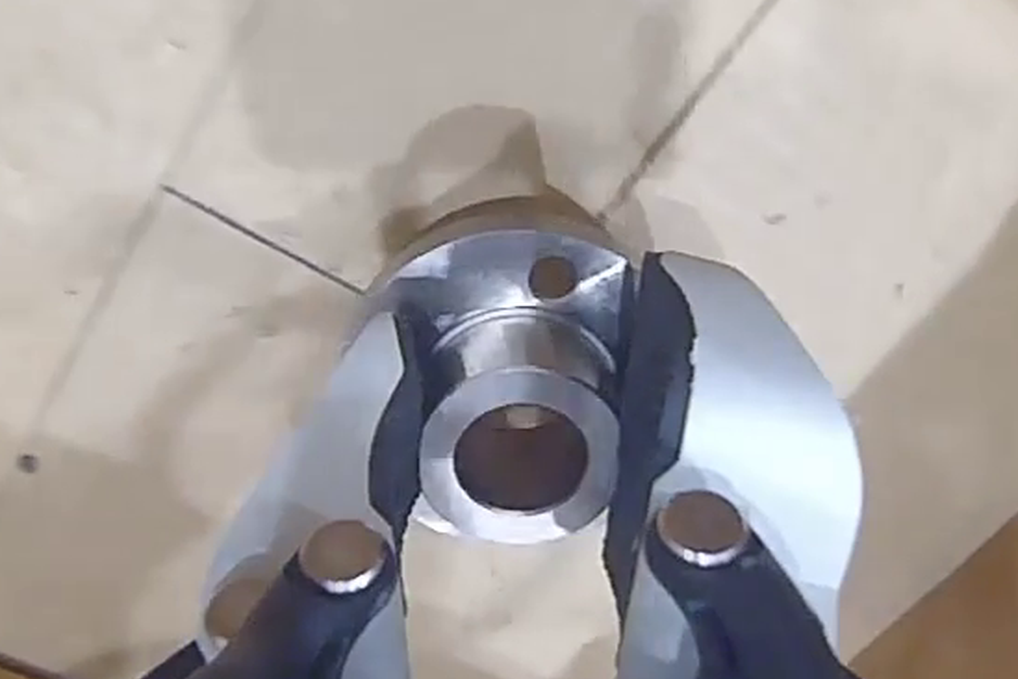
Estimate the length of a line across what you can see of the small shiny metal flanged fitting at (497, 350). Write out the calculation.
Real span ≈ 4.9 cm
Opposite edges: (497, 201), (497, 542)
Span in pixels = 542 - 201 = 341 px
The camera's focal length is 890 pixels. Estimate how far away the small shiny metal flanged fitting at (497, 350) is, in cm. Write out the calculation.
Depth = focal length · real span / span in pixels = 890 · 4.9 / 341 = 12.8 cm
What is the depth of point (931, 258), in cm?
16.2
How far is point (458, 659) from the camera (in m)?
0.198
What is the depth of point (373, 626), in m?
0.085
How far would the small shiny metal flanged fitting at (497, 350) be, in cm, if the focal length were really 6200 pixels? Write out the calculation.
Depth = focal length · real span / span in pixels = 6200 · 4.9 / 341 = 89.1 cm
